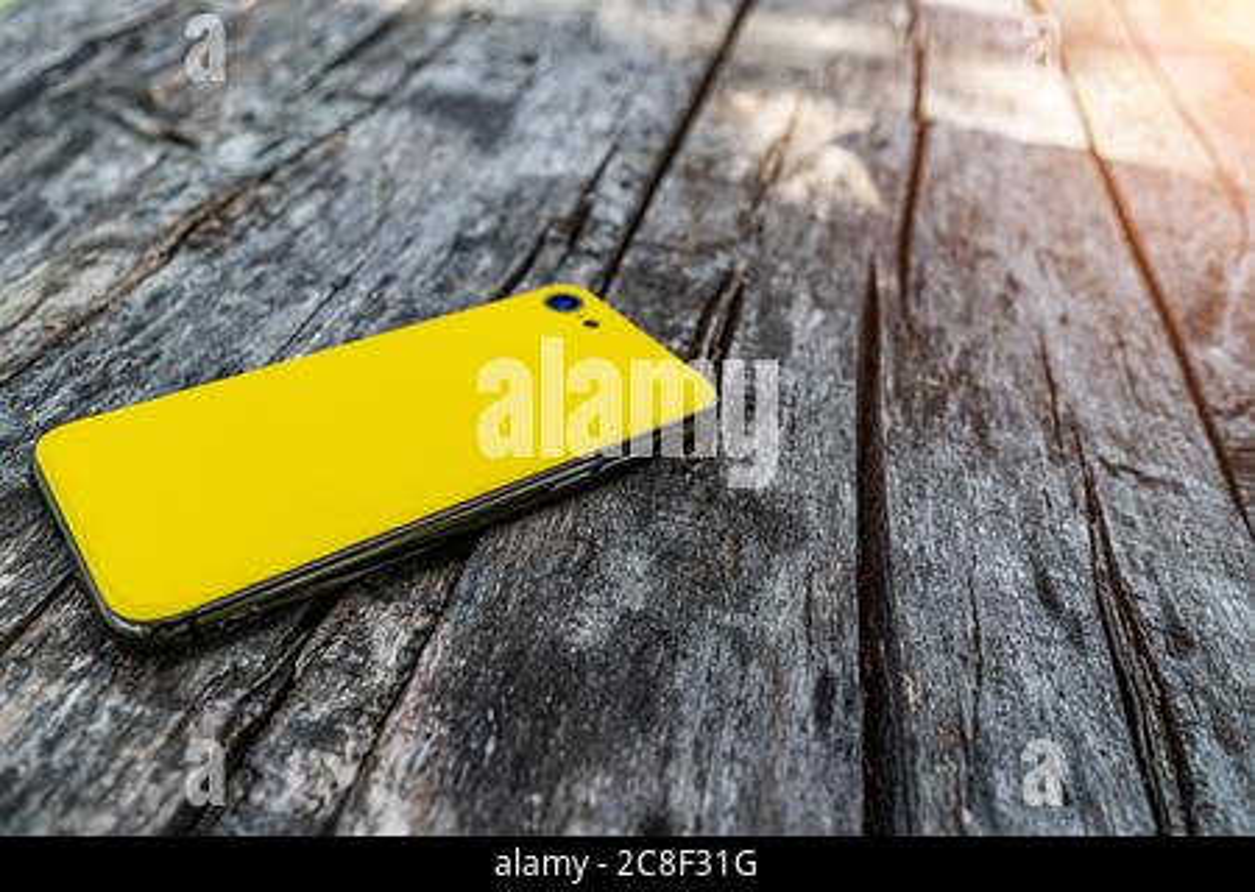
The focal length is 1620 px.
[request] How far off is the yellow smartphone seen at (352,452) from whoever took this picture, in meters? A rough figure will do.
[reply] About 0.32 meters.
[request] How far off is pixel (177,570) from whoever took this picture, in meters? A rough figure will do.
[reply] About 0.29 meters.
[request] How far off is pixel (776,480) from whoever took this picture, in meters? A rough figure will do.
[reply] About 0.35 meters.
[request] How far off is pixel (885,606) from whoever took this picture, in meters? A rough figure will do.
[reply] About 0.32 meters.
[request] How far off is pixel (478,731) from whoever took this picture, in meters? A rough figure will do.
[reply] About 0.29 meters.
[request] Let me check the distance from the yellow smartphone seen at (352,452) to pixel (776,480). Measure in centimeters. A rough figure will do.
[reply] Roughly 9 centimeters in a straight line.
